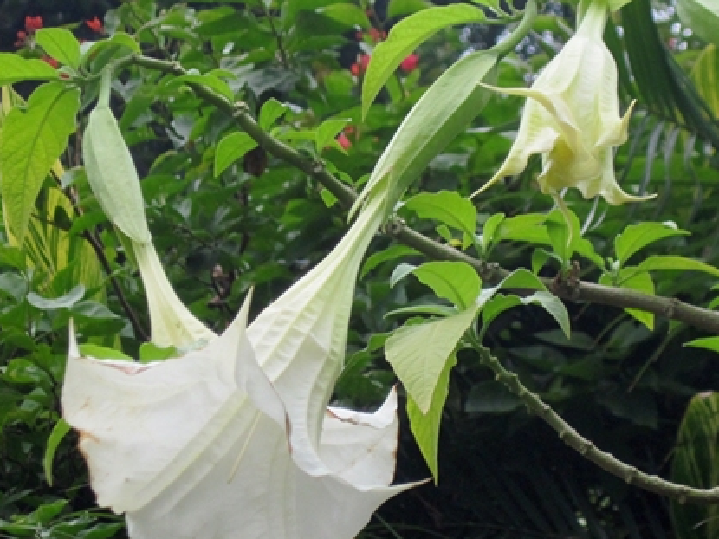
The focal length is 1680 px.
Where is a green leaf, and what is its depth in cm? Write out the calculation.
Pixel: (32, 149)
Edge pixels: (12, 243), (45, 64)
Span in the image = sqrt((45 - 12)^2 + (243 - 64)^2) = 182 px
Physical span ≈ 9.8 cm
Depth = focal length * physical span / span in the image = 1680 * 9.8 / 182 = 90.5 cm
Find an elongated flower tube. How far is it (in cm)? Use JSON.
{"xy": [239, 411], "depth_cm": 78.2}
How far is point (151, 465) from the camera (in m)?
0.764
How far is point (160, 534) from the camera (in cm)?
76.4
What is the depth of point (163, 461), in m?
0.764
